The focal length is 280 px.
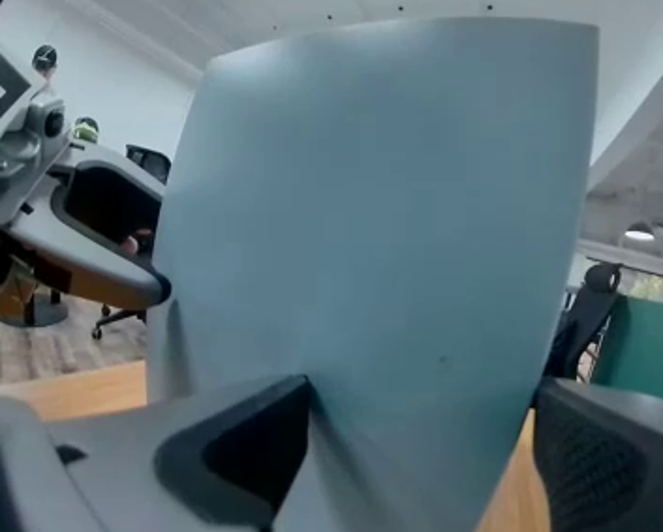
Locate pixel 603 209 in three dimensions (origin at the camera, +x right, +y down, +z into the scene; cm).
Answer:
(489.7, -97.5, 354.3)

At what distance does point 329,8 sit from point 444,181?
4041mm

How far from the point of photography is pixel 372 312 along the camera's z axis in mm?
88

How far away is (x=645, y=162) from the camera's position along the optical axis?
7.236 feet

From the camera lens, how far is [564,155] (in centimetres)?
5.6

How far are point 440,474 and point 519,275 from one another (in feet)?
0.221

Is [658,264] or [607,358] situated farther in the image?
[658,264]

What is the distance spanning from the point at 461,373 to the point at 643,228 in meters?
5.559

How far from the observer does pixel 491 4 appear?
1.853 meters

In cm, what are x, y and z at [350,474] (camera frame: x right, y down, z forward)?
(0.3, 7.6, 9.4)

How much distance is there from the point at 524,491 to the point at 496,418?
0.275m

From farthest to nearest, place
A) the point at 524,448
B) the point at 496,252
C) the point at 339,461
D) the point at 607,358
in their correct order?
the point at 607,358
the point at 524,448
the point at 339,461
the point at 496,252

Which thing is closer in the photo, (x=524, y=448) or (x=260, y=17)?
(x=524, y=448)

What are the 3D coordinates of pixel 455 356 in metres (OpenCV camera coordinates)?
(0.033, 0.026, 0.073)

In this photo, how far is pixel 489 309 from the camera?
0.068 meters

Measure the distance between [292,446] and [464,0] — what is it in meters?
3.564

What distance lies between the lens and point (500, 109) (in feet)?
0.217

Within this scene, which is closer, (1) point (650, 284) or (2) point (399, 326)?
(2) point (399, 326)

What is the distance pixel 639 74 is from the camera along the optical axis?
0.803m

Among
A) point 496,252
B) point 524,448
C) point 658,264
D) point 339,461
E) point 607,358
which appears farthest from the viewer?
point 658,264

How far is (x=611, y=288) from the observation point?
0.927m

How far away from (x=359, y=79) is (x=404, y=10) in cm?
369.6

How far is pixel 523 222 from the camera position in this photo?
0.063m
